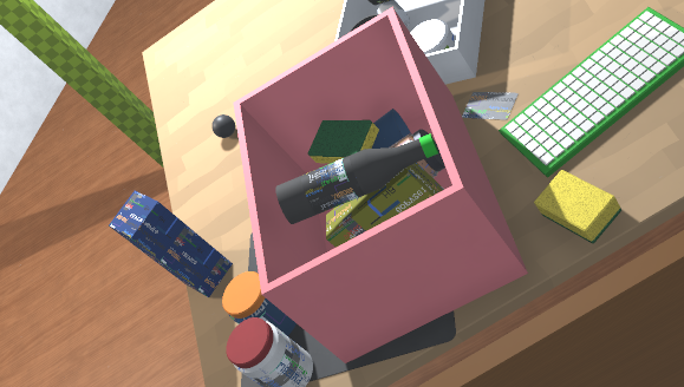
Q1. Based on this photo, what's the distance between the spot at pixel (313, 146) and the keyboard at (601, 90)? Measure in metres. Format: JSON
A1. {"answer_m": 0.46}

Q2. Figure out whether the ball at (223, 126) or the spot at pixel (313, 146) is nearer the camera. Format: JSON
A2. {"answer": "spot at pixel (313, 146)"}

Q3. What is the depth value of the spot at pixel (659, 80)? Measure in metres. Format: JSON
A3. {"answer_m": 1.29}

